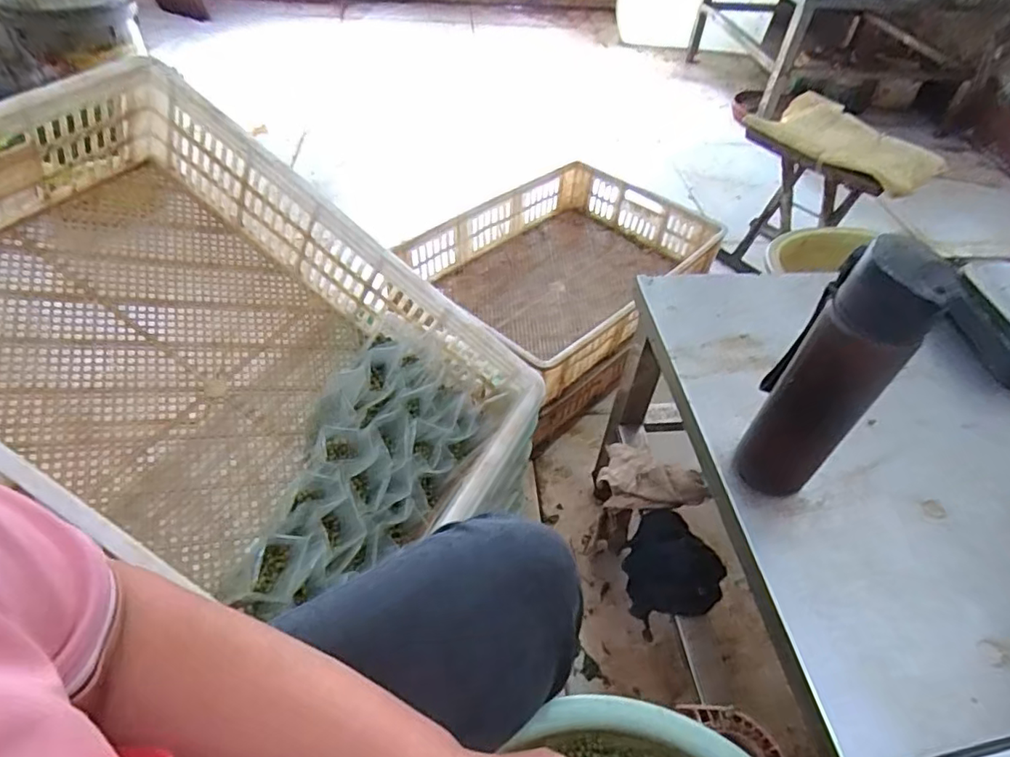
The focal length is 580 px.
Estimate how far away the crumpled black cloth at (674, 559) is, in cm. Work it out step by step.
Edges: (672, 510), (672, 615)
True size: about 13.3 cm
Apparent size = 615 - 510 = 105 px
Distance from the camera = focal length * true size / apparent size = 580 * 13.3 / 105 = 73.5 cm
